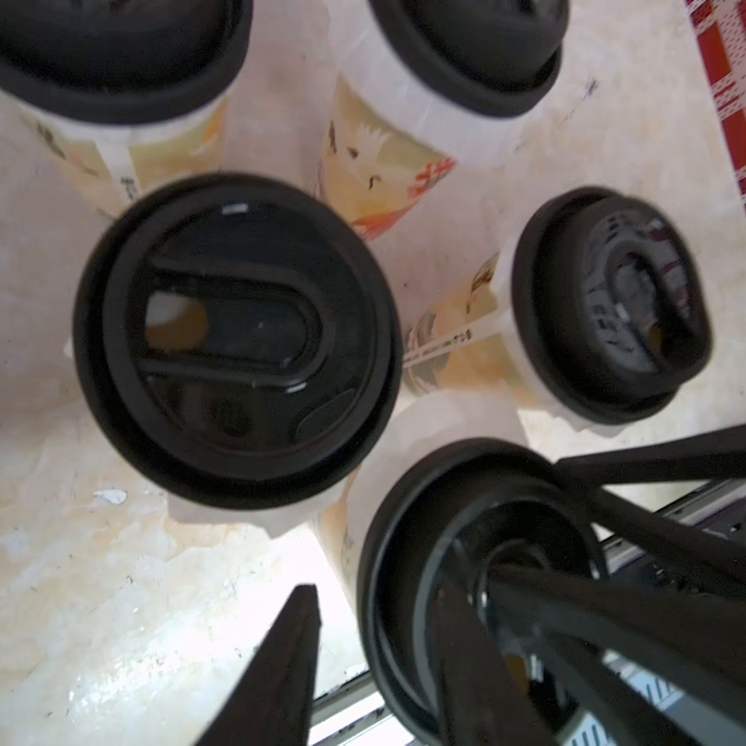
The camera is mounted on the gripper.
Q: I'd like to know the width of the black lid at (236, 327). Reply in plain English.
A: A gripper closing on the black lid at (236, 327) needs an opening of about 3.2 inches.
